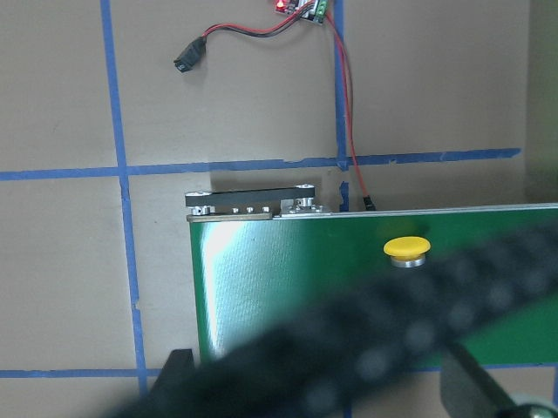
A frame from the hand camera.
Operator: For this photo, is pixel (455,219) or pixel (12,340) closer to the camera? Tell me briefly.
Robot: Weighing pixel (455,219) against pixel (12,340) for camera distance, the nearer is pixel (455,219).
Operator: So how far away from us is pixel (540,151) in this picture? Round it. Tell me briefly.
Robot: Pixel (540,151) appears at a camera distance of 17 inches.
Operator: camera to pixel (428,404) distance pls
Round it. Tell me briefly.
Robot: Pixel (428,404) is at a depth of 18 inches.
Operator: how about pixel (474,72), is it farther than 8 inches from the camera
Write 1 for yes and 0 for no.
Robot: 1
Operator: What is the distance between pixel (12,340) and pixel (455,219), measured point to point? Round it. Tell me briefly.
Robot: The distance separating pixel (12,340) and pixel (455,219) is roughly 20 inches.
